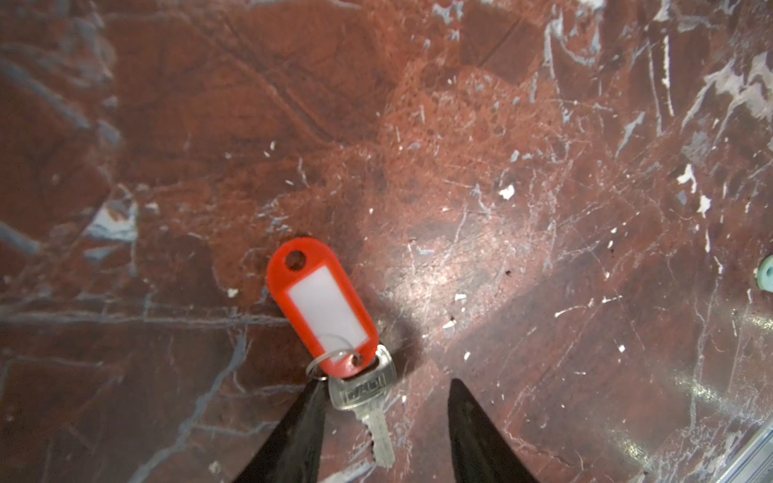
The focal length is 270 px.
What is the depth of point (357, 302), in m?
0.09
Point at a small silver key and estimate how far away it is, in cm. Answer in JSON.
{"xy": [358, 395], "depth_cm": 9.8}
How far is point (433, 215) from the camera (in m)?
0.10
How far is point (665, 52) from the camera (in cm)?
11.6
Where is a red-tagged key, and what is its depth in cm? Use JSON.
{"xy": [310, 285], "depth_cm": 8.4}
